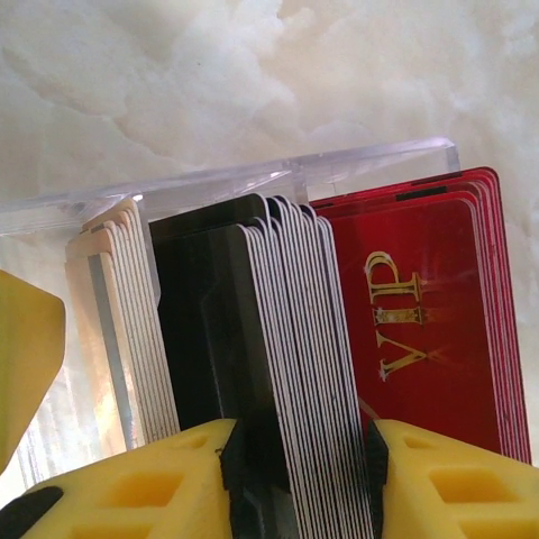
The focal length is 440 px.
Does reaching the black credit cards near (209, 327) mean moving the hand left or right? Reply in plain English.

Left, as far as I can tell.

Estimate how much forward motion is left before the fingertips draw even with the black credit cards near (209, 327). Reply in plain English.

It's 0.3 inches.

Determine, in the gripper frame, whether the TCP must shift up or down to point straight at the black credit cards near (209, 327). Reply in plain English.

The gripper should go up.

